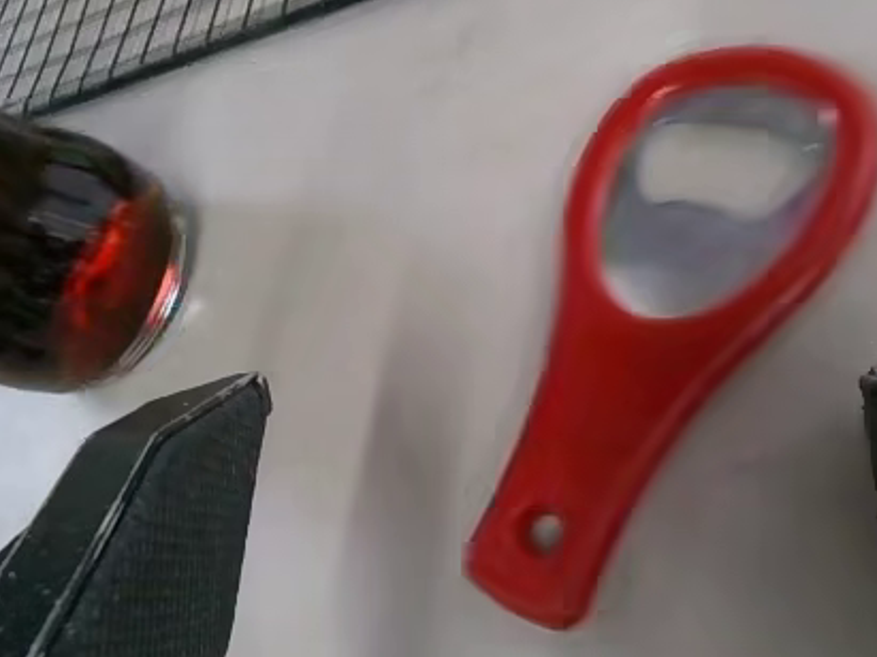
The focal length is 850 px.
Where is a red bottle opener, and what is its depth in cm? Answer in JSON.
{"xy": [688, 291], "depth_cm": 11.4}
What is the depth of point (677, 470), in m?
0.107
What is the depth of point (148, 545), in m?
0.068
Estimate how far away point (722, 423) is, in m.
0.106
